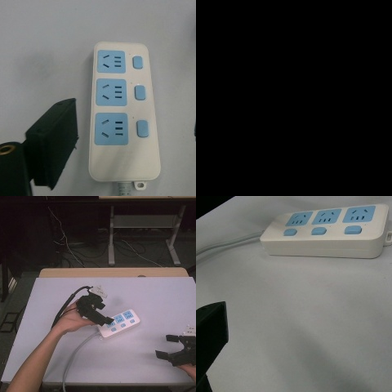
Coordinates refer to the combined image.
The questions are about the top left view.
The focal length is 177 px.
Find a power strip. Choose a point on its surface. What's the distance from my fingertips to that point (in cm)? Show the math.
Where the fingertips would meet: at (136, 108), depth ≈ 11.2 cm
Power strip: at (125, 111), depth ≈ 19.0 cm
Ahead = object depth - fingertip depth = 19.0 - 11.2 = 7.8 cm
Right of the fingertips ≈ -0.5 cm
Down from the fingertips ≈ 0.8 cm
Total distance = √(ahead² + right² + down²) = √(7.8² + (-0.5)² + 0.8²) = 7.9 cm
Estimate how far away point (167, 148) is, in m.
0.207
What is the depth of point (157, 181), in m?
0.191
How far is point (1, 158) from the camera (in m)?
0.061
